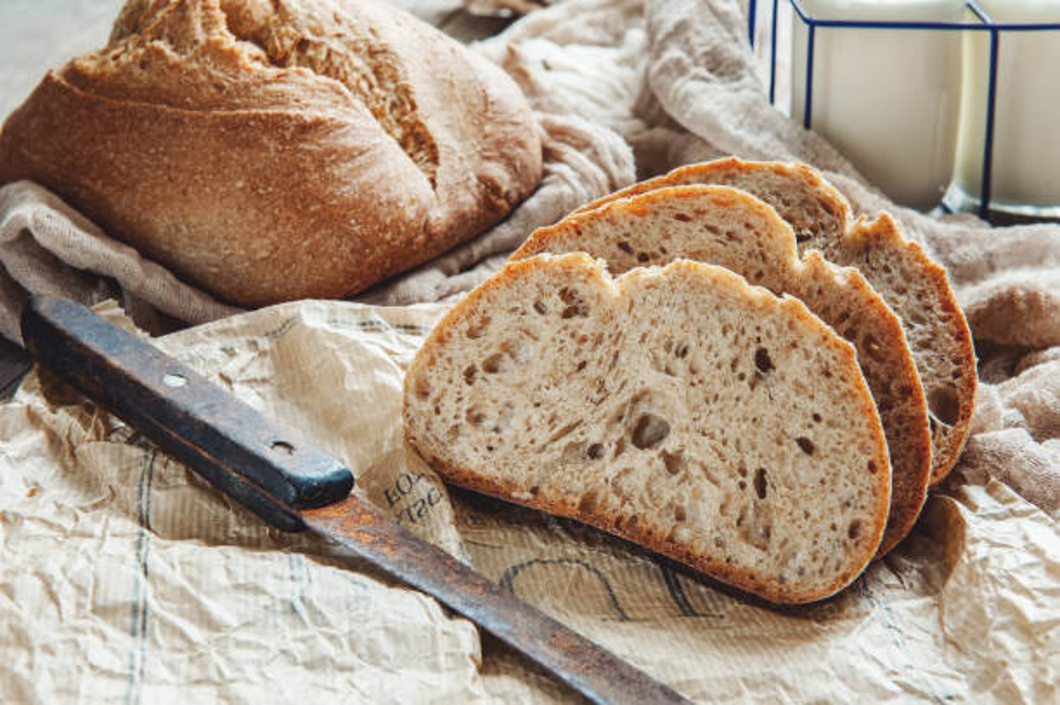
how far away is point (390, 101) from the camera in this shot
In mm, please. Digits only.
616
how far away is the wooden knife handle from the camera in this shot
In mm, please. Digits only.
482
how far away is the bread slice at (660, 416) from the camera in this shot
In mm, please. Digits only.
479
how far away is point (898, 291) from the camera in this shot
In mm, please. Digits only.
501
